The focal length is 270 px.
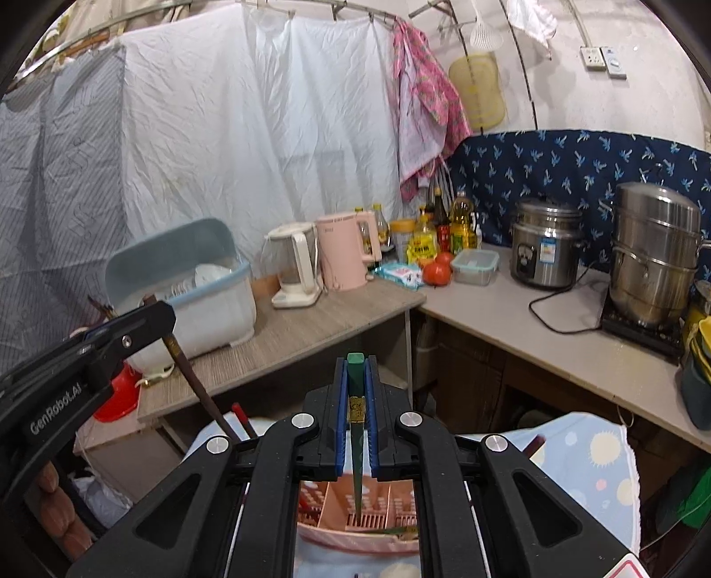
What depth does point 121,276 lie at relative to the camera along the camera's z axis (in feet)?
1.794

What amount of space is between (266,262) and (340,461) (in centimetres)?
89.2

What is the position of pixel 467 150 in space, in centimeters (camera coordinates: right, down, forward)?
(49.1, -66.7, 103.6)

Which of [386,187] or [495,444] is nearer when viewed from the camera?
[495,444]

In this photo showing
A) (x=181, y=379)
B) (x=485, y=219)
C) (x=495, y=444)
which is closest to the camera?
(x=495, y=444)

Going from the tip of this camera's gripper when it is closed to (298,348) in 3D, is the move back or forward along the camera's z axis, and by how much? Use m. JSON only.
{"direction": "forward", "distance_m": 0.478}

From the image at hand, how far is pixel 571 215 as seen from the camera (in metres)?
0.596

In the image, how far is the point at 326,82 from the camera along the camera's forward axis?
799 mm

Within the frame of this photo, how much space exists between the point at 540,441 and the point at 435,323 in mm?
783

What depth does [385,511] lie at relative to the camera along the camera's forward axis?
0.886ft

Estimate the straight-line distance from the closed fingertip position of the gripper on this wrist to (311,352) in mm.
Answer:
497

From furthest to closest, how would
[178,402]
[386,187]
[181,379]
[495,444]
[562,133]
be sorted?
[386,187], [562,133], [181,379], [178,402], [495,444]

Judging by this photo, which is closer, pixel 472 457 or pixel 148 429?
pixel 472 457

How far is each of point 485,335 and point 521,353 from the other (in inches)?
4.09

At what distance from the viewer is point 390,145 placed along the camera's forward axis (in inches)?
39.50

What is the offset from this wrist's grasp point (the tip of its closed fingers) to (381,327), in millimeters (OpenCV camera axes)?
(81, 63, 826)

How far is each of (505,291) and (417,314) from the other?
30.0 cm

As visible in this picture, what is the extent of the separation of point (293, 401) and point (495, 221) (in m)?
1.133

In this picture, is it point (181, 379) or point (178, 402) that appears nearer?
point (178, 402)

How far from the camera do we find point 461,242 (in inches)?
39.00

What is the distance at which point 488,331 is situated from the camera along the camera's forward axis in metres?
0.604

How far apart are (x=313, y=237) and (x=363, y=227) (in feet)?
0.513

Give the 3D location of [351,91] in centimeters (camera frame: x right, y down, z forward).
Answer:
(-2.4, -80.8, 85.4)

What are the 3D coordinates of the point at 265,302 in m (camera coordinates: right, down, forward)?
(-0.302, 0.009, 0.867)

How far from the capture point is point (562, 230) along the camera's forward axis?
24.28 inches

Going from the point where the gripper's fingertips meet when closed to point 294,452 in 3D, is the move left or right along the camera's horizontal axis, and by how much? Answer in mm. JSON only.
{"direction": "left", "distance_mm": 18}

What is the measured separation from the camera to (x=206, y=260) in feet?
2.304
